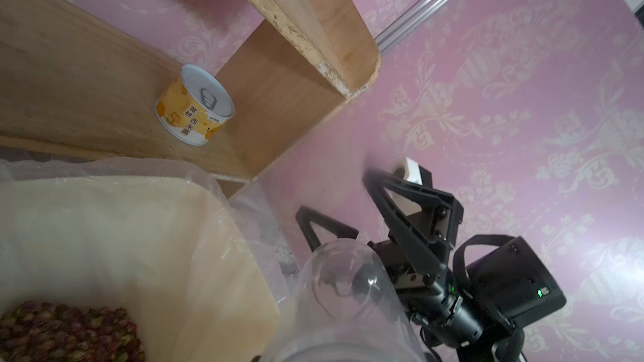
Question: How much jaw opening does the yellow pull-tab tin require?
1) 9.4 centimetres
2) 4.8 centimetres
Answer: 1)

